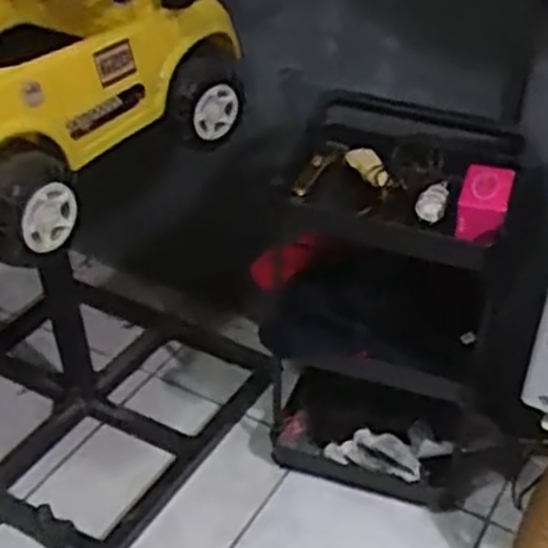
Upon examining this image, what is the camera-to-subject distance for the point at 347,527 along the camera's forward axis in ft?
5.063

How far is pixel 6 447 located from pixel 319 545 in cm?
65.6

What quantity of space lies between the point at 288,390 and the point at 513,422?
521 mm

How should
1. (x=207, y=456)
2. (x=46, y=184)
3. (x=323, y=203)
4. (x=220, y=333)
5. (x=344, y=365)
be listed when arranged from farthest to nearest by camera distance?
1. (x=220, y=333)
2. (x=207, y=456)
3. (x=344, y=365)
4. (x=323, y=203)
5. (x=46, y=184)

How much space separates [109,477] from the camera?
1.639 meters

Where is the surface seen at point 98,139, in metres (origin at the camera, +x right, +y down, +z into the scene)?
(-0.254, -0.195, 1.278)

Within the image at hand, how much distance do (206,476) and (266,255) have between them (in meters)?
0.464

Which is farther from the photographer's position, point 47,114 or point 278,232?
point 278,232

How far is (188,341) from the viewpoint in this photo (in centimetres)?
196.7

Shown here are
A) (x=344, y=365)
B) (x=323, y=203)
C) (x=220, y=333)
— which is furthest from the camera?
(x=220, y=333)

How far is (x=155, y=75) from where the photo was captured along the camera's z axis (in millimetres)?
1353

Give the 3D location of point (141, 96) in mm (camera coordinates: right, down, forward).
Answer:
(-201, -272, 1339)

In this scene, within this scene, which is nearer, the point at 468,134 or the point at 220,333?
the point at 468,134

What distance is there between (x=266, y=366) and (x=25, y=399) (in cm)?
51.2

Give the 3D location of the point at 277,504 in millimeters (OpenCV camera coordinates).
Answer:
(7, 435, 1564)

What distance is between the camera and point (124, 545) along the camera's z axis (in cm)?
154.1

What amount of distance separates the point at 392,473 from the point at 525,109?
0.697 meters

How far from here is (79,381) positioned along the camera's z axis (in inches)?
72.61

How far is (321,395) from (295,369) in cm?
18.7

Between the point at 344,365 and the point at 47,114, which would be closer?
the point at 47,114

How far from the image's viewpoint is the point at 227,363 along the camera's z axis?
6.321 feet

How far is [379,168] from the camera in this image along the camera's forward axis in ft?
4.504

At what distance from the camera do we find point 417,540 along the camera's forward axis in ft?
4.971
